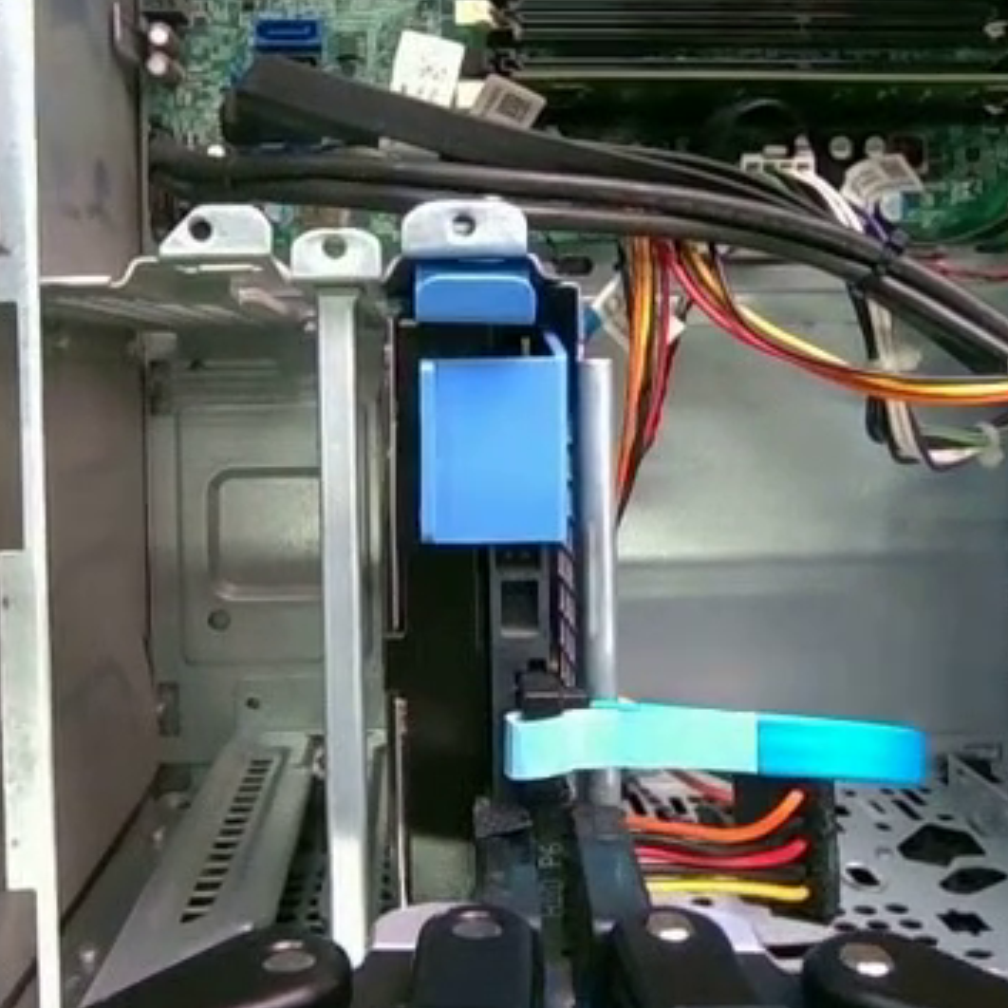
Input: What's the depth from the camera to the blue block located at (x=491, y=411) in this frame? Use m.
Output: Roughly 0.16 m.
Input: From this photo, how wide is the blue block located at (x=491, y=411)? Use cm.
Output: My estimate is 2 cm.
